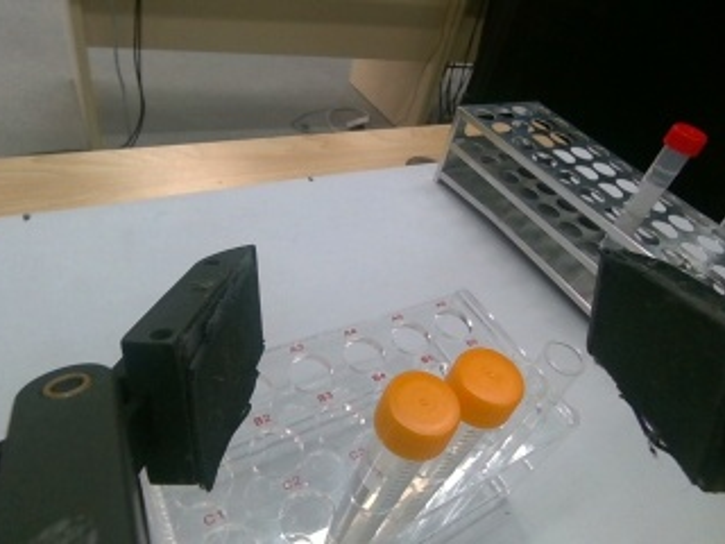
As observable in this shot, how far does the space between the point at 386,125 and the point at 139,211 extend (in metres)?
1.920

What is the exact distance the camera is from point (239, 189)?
380 millimetres

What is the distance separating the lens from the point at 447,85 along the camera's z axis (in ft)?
6.343

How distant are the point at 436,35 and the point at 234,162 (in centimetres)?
156.6

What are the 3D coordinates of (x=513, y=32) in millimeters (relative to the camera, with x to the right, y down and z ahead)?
(422, -668, 1358)

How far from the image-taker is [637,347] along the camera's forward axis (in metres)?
0.086

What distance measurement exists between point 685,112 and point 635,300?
1.171 meters

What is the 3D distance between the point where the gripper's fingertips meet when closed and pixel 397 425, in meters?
0.031

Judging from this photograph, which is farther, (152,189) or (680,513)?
(152,189)

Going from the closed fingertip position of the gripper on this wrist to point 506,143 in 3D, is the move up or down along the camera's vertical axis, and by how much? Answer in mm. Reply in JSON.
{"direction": "up", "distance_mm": 106}

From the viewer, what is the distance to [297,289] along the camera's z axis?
0.316 metres

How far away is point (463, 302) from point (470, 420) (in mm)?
102

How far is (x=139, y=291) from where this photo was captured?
11.30 inches

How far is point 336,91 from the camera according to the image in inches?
91.72

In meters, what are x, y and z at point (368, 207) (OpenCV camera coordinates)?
(0.005, -0.052, 0.399)

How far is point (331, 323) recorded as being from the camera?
0.301 metres

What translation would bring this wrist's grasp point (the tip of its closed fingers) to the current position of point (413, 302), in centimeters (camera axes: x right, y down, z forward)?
(2.2, 1.3, 21.6)

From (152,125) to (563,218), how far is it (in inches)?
68.24

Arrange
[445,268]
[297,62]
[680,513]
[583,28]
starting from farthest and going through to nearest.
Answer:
[297,62], [583,28], [445,268], [680,513]

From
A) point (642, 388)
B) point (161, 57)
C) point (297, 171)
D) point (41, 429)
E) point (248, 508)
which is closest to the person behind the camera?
point (41, 429)

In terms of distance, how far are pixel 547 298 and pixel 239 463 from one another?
0.275 meters

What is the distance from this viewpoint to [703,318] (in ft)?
0.234

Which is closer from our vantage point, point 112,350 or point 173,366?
point 173,366

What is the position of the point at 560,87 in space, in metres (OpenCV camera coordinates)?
(0.536, -0.499, 1.310)

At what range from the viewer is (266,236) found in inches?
13.64

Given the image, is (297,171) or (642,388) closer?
(642,388)

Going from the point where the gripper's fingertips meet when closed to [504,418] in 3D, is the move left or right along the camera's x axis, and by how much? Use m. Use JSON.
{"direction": "right", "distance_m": 0.026}
